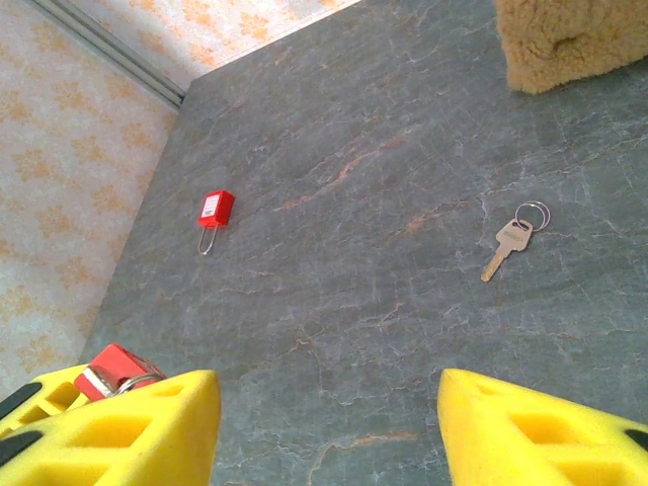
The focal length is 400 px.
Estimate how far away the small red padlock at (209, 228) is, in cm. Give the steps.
Actual size ≈ 8.9 cm
Edges: (202, 254), (222, 190)
Size in pixels = √((222 - 202)² + (254 - 190)²) = 67 px
Distance = focal length · actual size / size in pixels = 400 · 8.9 / 67 = 53.1 cm
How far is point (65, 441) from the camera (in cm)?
6.2
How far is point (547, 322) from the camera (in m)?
0.26
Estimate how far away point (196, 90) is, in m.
0.75
